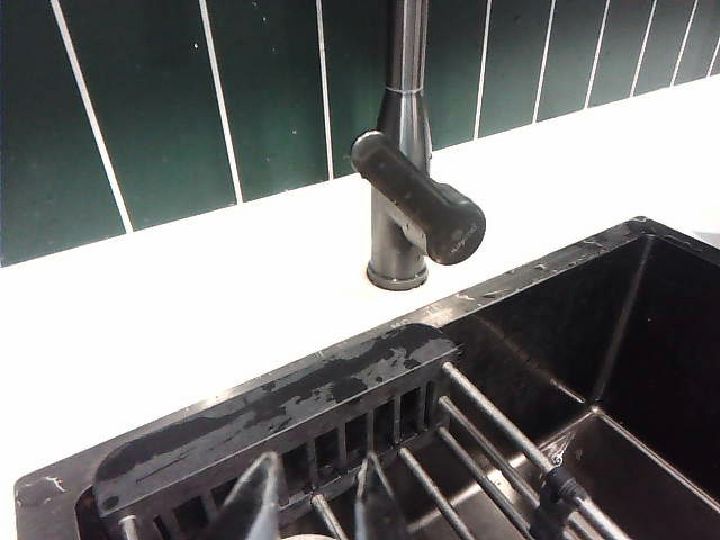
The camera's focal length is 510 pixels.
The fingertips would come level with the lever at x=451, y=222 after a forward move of 20.6 cm.
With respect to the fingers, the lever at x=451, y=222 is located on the right.
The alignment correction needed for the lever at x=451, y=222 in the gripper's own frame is 5.4 cm right and 3.8 cm down.
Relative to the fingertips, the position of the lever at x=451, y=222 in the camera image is higher.
